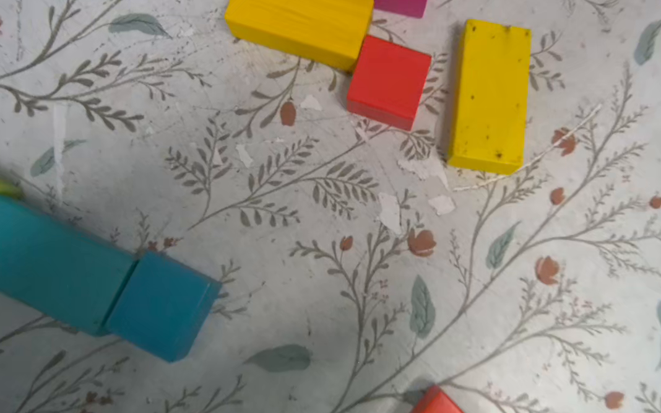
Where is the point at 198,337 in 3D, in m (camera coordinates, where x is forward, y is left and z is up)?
(0.175, 0.051, -0.049)

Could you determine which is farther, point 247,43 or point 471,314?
point 247,43

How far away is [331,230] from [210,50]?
9.4 cm

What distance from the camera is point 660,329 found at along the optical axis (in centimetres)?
16.3

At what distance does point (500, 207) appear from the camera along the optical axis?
0.579 feet

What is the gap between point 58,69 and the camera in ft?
0.653

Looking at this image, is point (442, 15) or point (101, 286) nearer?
point (101, 286)

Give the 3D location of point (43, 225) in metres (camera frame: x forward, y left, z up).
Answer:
(0.173, 0.106, -0.007)

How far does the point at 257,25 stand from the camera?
18.2cm

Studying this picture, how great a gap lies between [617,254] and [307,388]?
145 mm

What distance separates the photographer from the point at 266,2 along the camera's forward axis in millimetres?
184

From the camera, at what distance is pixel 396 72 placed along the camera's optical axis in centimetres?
17.5

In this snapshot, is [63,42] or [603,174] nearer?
[603,174]

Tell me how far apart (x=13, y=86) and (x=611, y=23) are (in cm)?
27.4

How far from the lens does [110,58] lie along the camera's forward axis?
19.9 centimetres

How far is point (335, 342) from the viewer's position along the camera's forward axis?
172 mm

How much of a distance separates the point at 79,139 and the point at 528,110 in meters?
0.198

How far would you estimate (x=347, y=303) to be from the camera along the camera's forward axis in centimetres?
17.4

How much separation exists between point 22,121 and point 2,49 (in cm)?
3.3

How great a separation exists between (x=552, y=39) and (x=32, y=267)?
0.237 meters

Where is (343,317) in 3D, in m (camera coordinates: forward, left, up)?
(0.173, -0.006, -0.043)
